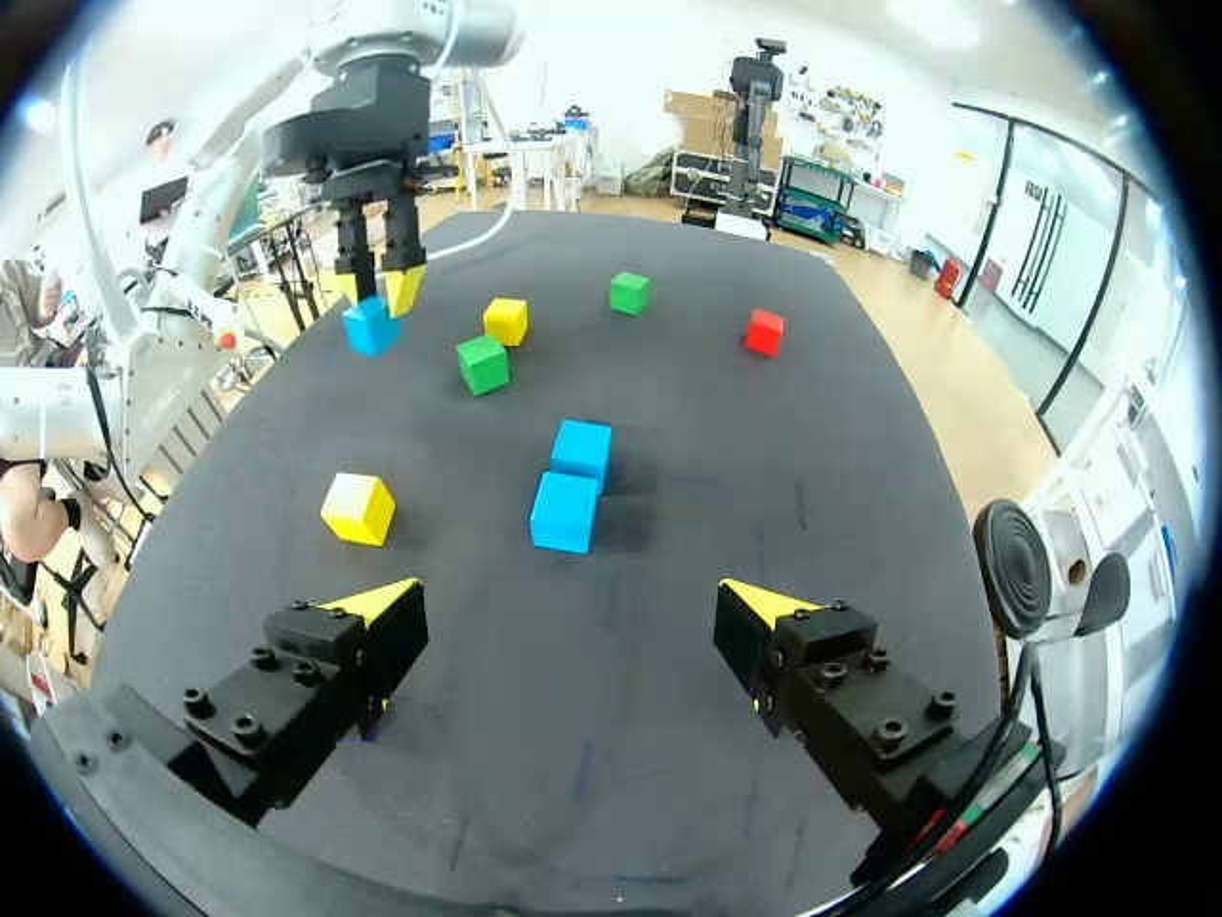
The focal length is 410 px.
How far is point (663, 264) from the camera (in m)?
0.468
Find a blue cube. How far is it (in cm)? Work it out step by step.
Position in the image: (566, 501)
Edge pixels: (557, 548), (569, 476)
Apparent size = sqrt((569 - 557)^2 + (548 - 476)^2) = 73 px
True size: about 3.8 cm
Distance = focal length * true size / apparent size = 410 * 3.8 / 73 = 21.3 cm
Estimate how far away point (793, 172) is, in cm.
290.9
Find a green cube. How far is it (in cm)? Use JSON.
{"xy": [482, 354], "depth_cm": 28.2}
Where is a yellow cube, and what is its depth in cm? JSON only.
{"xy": [358, 507], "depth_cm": 19.1}
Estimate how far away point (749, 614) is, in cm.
8.4
